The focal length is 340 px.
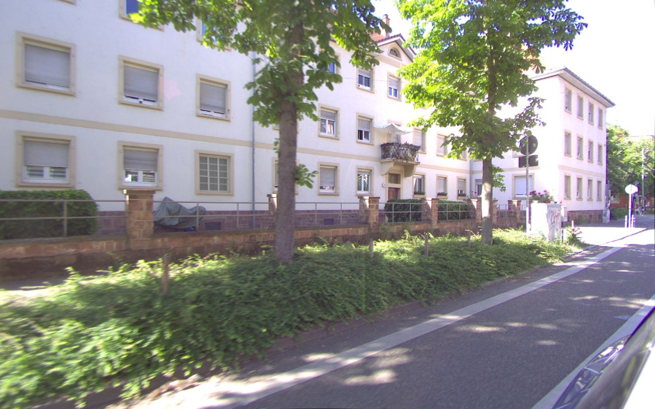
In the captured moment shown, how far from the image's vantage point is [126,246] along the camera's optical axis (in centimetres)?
719

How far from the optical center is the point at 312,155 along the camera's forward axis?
692 inches

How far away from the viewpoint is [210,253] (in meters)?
8.20

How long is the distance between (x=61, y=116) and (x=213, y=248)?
776 centimetres

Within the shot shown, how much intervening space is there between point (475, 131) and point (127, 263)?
8.80 m

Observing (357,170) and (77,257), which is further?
(357,170)

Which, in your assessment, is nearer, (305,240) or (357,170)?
(305,240)

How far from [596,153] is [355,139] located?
72.4 ft

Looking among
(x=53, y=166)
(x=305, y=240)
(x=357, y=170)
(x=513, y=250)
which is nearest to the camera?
(x=513, y=250)

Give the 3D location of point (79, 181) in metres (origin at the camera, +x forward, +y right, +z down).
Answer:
(11.60, -8.32, -0.62)

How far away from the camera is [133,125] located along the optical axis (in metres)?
12.6

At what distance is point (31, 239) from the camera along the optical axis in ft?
20.7

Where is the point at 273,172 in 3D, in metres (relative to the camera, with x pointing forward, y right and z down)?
(16.11, -2.38, -1.29)

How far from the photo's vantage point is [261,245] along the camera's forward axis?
901 centimetres

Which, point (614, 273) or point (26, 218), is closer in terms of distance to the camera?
point (26, 218)

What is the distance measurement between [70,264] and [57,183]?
646cm

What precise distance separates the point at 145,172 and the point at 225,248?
6962mm

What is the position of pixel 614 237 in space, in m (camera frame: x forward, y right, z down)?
(15.83, 13.62, 1.68)

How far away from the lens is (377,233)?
11.8 meters

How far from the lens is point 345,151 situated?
62.2 ft

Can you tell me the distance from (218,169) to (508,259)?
11488 mm

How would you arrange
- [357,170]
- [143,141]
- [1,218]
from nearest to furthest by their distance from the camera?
[1,218], [143,141], [357,170]

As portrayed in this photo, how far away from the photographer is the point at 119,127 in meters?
12.3
